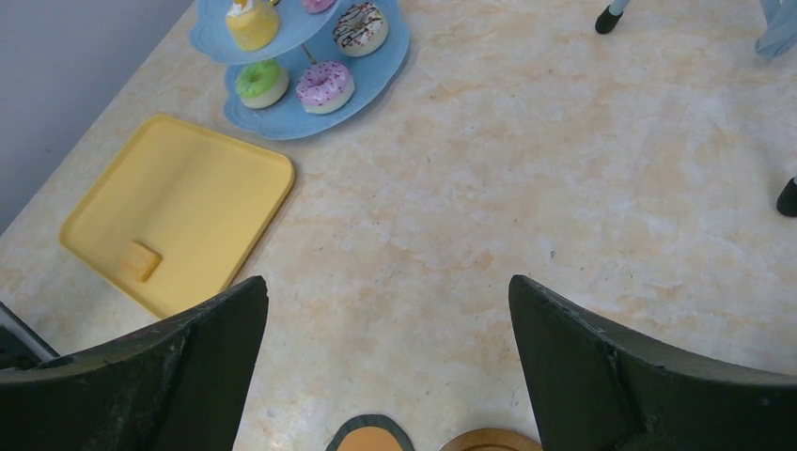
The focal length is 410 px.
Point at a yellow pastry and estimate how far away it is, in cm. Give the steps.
Pixel: (244, 28)
Edges: (226, 25), (279, 25)
Span in the image = 279 - 226 = 53 px
Real span ≈ 5.3 cm
Distance = focal length · real span / span in the image = 410 · 5.3 / 53 = 41.0 cm
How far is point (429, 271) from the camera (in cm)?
36.9
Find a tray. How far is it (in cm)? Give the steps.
Pixel: (186, 194)
Edges: (120, 289), (230, 138)
Span in the image = √((230 - 120)² + (289 - 138)²) = 187 px
Real span ≈ 22.2 cm
Distance = focal length · real span / span in the image = 410 · 22.2 / 187 = 48.7 cm
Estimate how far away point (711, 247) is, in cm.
30.7
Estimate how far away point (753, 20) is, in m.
0.379
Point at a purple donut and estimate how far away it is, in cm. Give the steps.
Pixel: (324, 79)
Edges: (298, 96), (347, 68)
Span in the image = √((347 - 298)² + (96 - 68)²) = 56 px
Real span ≈ 6.6 cm
Distance = focal length · real span / span in the image = 410 · 6.6 / 56 = 48.3 cm
